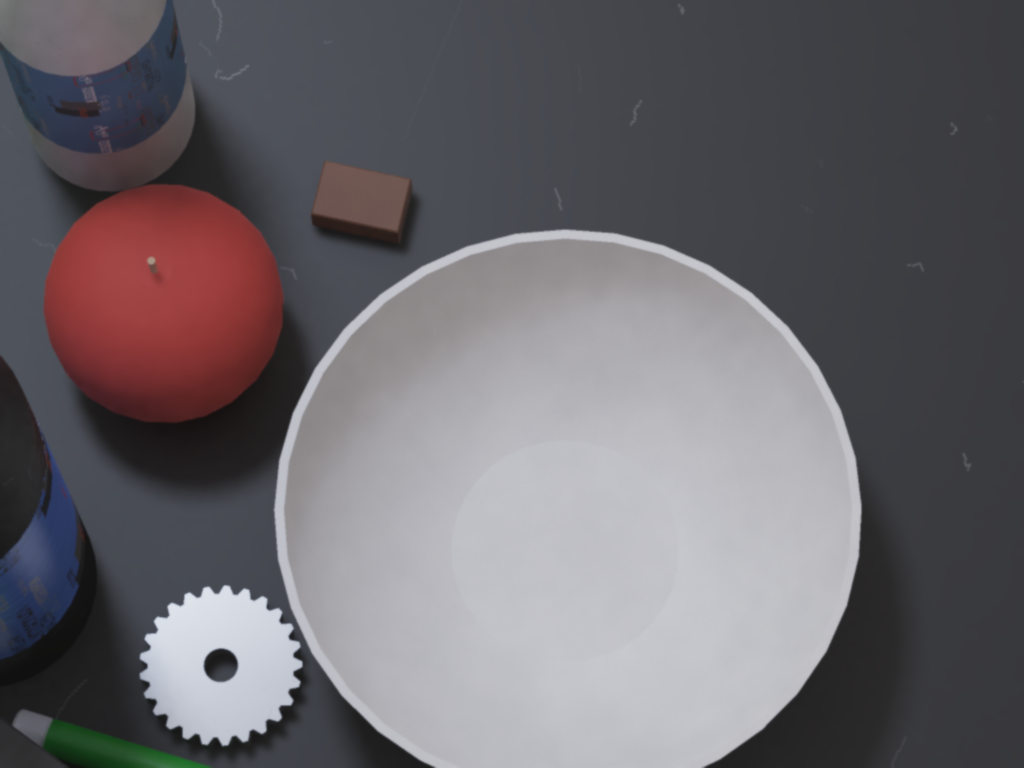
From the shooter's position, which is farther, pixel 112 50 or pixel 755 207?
pixel 755 207

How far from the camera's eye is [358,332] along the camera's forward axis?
1.240 meters

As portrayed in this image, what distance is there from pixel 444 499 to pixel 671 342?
95 mm

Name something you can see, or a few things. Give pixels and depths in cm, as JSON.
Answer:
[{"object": "bowl", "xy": [567, 508], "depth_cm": 128.2}, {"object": "block", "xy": [361, 202], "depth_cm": 130.3}]

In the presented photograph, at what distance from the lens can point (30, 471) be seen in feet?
3.627

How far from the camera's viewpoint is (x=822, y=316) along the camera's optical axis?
1.305 meters

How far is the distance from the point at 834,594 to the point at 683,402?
0.327 feet

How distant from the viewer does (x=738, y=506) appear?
4.179ft

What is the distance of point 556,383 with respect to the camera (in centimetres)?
128.8

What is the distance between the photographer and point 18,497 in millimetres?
1101

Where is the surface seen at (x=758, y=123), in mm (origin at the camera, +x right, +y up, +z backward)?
(88, 93, -1325)

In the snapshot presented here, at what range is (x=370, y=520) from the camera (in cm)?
126.7

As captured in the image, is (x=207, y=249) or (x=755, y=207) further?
(x=755, y=207)

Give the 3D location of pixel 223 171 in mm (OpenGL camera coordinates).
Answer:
(-103, 76, -1320)

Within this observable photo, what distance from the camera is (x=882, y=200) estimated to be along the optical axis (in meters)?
1.317

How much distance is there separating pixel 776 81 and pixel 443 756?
28.4 centimetres

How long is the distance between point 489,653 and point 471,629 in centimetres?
1.0
